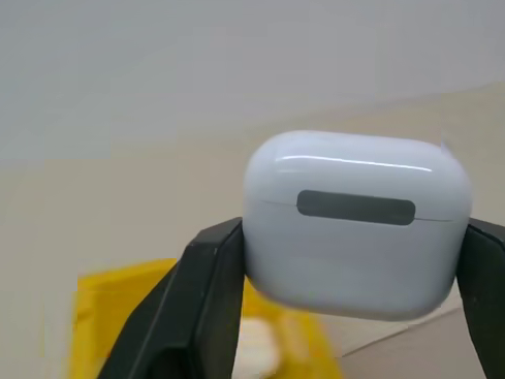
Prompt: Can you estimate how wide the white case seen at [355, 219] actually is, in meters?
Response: Around 0.048 meters across.

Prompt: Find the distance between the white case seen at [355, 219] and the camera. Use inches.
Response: The depth is 3.4 inches.

